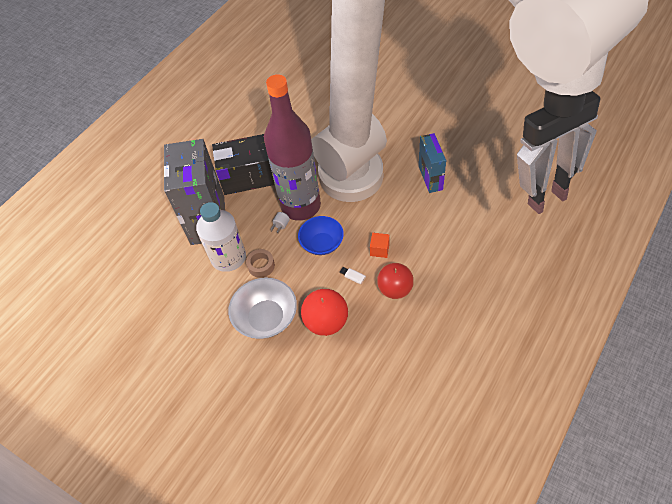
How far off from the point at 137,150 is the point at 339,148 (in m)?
0.46

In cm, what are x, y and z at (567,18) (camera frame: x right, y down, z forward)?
(21.3, -21.5, 57.4)

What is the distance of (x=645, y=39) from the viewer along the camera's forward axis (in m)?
1.38

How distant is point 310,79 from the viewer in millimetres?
1377

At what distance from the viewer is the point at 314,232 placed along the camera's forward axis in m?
1.15

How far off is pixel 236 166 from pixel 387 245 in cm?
31.2

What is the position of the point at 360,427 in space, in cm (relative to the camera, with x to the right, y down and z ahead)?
(3.7, 26.5, 96.1)

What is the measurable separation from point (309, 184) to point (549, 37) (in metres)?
0.57

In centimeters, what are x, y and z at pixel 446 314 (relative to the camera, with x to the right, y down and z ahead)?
(18.4, 10.4, 105.2)

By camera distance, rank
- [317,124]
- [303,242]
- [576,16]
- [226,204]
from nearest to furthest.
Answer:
[576,16]
[303,242]
[226,204]
[317,124]

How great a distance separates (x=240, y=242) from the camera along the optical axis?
3.614 feet

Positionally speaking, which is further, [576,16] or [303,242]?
[303,242]

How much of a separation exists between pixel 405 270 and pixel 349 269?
109 mm

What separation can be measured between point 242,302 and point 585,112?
0.62 m

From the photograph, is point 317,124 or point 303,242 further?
point 317,124

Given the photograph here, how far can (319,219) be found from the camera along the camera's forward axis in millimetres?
1145

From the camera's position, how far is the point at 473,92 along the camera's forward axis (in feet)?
4.34

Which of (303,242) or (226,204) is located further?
(226,204)

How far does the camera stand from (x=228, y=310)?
1.05m

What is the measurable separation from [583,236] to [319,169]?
496 millimetres

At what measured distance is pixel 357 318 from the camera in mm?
1060

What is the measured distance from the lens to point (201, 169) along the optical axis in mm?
1046

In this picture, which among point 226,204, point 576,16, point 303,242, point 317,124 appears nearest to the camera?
point 576,16
